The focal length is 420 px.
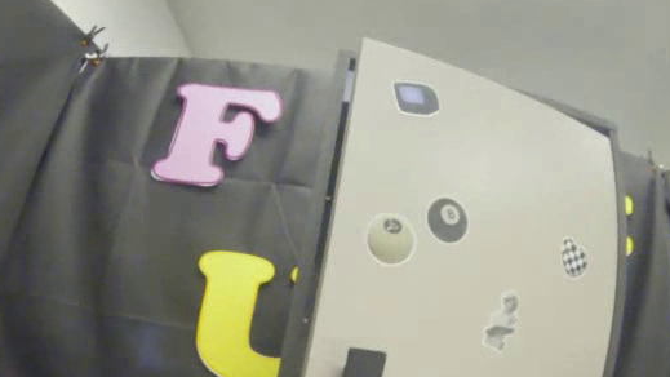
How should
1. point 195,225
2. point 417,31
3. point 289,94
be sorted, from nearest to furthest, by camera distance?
point 195,225 → point 289,94 → point 417,31

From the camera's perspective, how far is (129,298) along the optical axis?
793 millimetres

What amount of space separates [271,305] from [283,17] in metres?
2.142

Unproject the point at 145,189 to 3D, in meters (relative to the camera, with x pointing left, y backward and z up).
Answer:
(0.452, -0.923, 0.014)

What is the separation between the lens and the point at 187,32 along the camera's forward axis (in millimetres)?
2576

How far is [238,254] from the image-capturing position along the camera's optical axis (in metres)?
0.874

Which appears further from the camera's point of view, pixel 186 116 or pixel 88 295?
pixel 186 116

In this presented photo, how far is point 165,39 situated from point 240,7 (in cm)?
51.2

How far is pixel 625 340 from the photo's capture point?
85.3 cm

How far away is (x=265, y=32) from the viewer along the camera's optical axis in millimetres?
2496

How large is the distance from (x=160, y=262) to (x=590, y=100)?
2.588m

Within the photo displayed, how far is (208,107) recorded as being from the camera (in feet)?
3.482

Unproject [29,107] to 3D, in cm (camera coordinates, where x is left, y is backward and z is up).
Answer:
(80.4, -88.6, 30.5)

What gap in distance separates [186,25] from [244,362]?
2.564 m

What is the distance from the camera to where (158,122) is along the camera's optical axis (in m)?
1.015

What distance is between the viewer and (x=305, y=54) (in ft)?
8.618

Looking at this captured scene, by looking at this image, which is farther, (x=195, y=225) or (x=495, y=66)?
(x=495, y=66)
